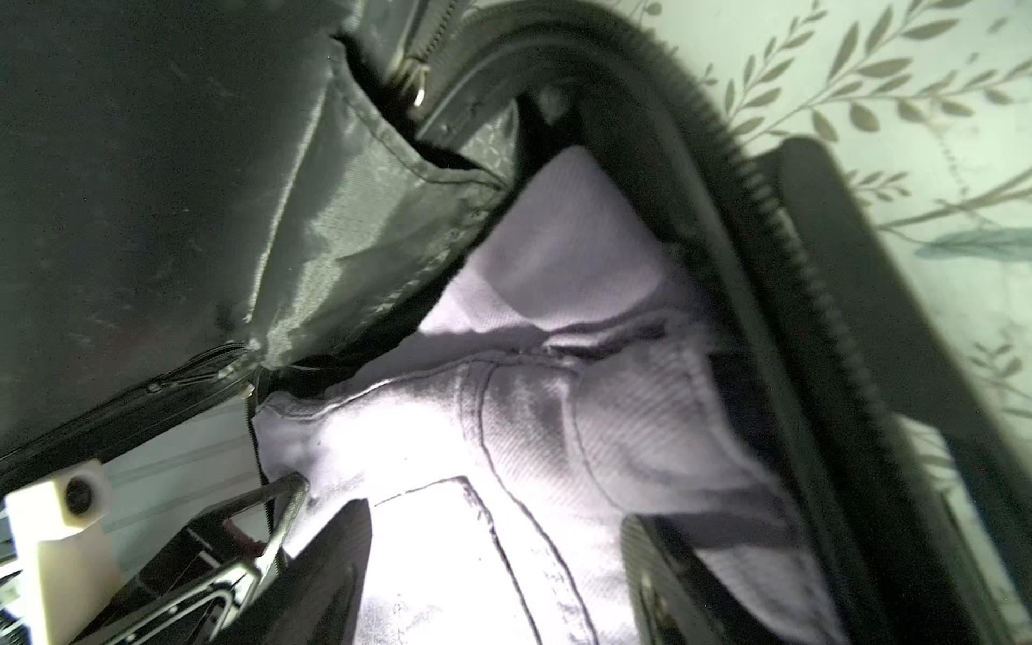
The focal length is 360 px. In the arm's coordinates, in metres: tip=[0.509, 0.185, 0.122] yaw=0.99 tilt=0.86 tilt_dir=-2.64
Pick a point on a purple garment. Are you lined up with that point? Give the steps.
Purple garment: at (539, 420)
Spot straight below the gripper: (539, 490)
Error right in the image ≈ -0.001 m
Error up in the image ≈ 0.020 m
Image right, in the arm's axes = (cos(yaw), sin(yaw)) = (cos(0.99), sin(0.99)) = (0.549, 0.836)
Image up, in the arm's axes = (-sin(yaw), cos(yaw)) = (-0.836, 0.549)
Move = error right × image right + error up × image up = -0.001 × (0.549, 0.836) + 0.020 × (-0.836, 0.549) = (-0.017, 0.010) m
New position = tip + move = (0.509, 0.185) + (-0.017, 0.010) = (0.492, 0.195) m
Distance to move = √((-0.017)² + 0.010²) = 0.01972 m
Lined up (within 0.02 m)? 0.01972 < 0.02, so yes
